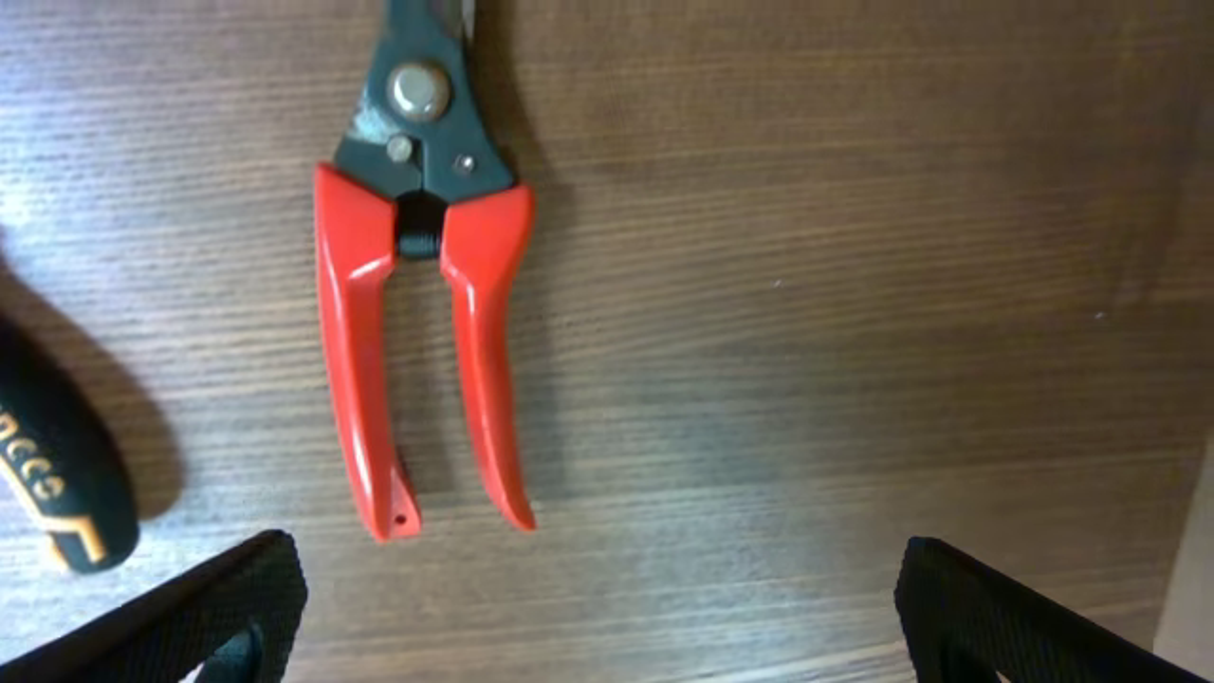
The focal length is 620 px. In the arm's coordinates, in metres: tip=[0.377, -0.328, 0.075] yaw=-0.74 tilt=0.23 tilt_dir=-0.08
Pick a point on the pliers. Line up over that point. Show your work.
Pliers: pixel (423, 200)
Where the gripper would land: (549, 377)
Error right in the picture ≈ -0.030 m
Error up in the picture ≈ 0.050 m
Picture right, in the arm's axes = (cos(yaw), sin(yaw)) = (cos(-0.74), sin(-0.74)) = (0.738, -0.674)
Picture up, in the arm's axes = (-sin(yaw), cos(yaw)) = (0.674, 0.738)
Move = error right * picture right + error up * picture up = -0.030 * (0.738, -0.674) + 0.050 * (0.674, 0.738) = (0.012, 0.057) m
Goal = tip + move = (0.377, -0.328) + (0.012, 0.057) = (0.389, -0.271) m
Distance to move = sqrt(0.012^2 + 0.057^2) = 0.058 m
Already lined up (within 0.02 m)? 0.058 >= 0.02, so no
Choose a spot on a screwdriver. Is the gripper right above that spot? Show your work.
Screwdriver: pixel (61, 467)
Where the gripper would land: (549, 377)
Error right in the picture ≈ -0.117 m
Error up in the picture ≈ -0.011 m
Picture right, in the arm's axes = (cos(yaw), sin(yaw)) = (cos(-0.74), sin(-0.74)) = (0.738, -0.674)
Picture up, in the arm's axes = (-sin(yaw), cos(yaw)) = (0.674, 0.738)
Move = error right * picture right + error up * picture up = -0.117 * (0.738, -0.674) + (-0.011) * (0.674, 0.738) = (-0.094, 0.071) m
Goal = tip + move = (0.377, -0.328) + (-0.094, 0.071) = (0.283, -0.257) m
Distance to move = sqrt((-0.094)^2 + 0.071^2) = 0.118 m
Lined up (within 0.02 m)? 0.118 >= 0.02, so no
